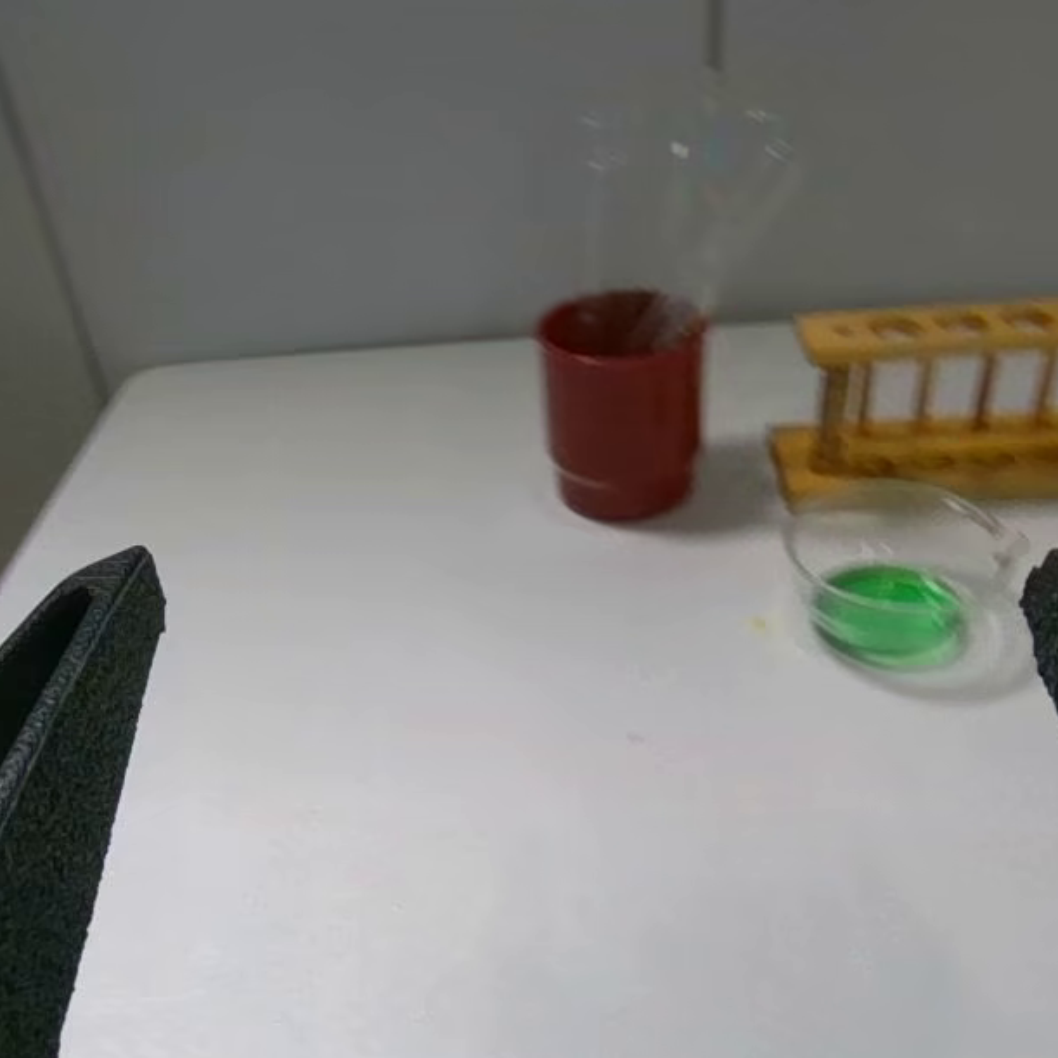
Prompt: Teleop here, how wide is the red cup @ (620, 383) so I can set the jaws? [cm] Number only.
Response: 7

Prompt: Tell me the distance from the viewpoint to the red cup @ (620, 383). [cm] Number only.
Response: 50

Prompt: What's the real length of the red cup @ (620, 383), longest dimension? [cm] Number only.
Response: 11

